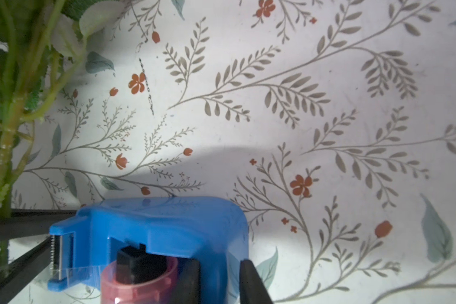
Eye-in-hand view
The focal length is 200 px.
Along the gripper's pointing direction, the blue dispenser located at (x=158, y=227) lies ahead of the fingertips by 0.01 meters.
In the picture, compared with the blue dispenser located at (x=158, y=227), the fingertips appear lower.
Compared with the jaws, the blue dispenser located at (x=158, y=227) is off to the left.
